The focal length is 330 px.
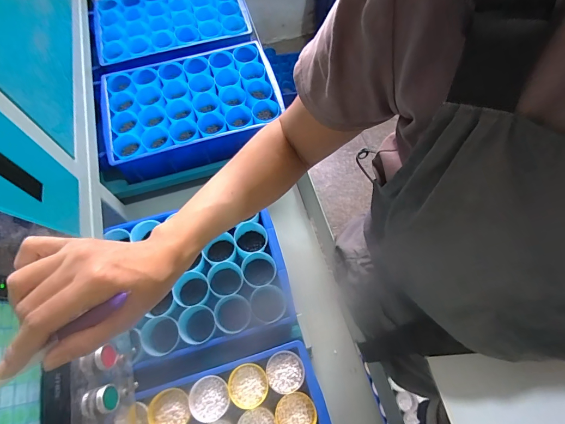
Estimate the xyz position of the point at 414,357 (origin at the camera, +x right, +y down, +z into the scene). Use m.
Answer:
(0.150, 0.165, 0.371)

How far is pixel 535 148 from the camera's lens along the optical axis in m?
0.17

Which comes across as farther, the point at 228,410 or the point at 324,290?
the point at 324,290

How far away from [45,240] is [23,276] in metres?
0.03

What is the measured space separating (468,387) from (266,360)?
1.042 feet

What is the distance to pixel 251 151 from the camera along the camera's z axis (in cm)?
36.2

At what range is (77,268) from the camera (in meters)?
0.24

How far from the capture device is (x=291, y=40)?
180.5 centimetres

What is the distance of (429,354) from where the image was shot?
357 millimetres

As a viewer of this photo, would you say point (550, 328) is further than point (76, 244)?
No

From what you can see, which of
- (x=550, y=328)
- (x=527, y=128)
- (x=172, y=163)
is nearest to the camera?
(x=527, y=128)

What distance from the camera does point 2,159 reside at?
1.315 feet

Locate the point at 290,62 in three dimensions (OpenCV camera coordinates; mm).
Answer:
(38, -718, 1577)

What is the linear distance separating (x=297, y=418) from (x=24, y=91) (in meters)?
0.65

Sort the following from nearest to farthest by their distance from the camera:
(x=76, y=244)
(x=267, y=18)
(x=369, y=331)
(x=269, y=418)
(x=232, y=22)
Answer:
1. (x=76, y=244)
2. (x=369, y=331)
3. (x=269, y=418)
4. (x=232, y=22)
5. (x=267, y=18)

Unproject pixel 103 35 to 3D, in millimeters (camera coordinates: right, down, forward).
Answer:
(-458, -451, 841)

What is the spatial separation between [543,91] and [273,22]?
178.9 centimetres

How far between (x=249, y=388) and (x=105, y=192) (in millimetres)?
468

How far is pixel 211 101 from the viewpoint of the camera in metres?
0.77

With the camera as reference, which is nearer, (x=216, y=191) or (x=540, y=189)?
(x=540, y=189)

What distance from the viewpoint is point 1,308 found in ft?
0.96

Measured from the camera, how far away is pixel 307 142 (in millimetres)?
363

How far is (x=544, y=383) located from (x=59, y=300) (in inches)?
16.85
